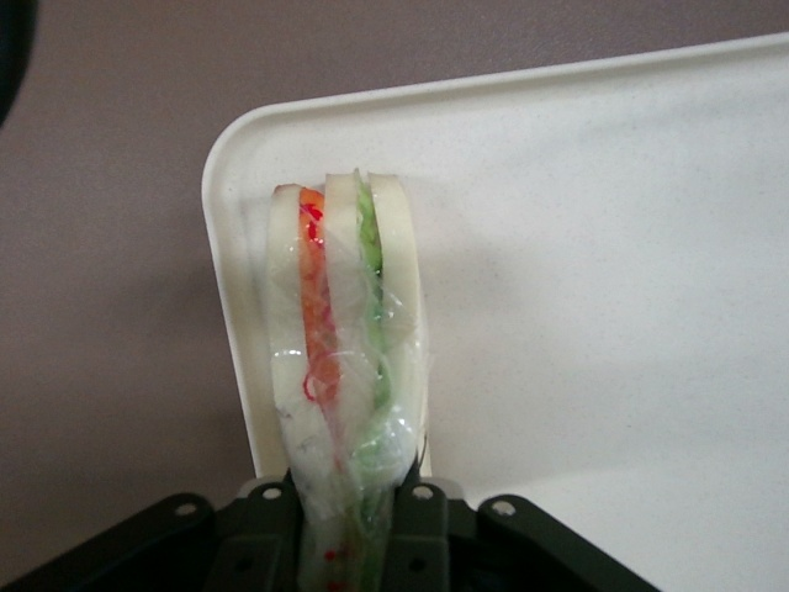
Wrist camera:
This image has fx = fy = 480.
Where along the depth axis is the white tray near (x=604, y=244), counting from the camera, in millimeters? 187 mm
